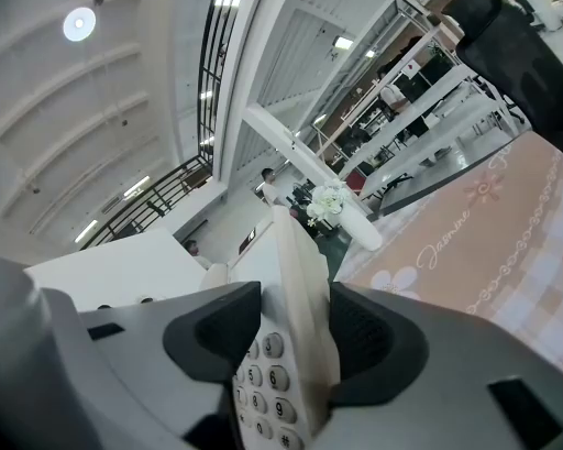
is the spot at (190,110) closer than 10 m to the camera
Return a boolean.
True
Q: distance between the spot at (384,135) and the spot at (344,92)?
About 4.88 m.
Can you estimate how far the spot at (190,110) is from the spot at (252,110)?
My estimate is 5.40 m.
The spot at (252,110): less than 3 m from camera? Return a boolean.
True
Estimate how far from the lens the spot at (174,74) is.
Roughly 2.56 m.
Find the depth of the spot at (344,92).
Estimated at 4.48 m.
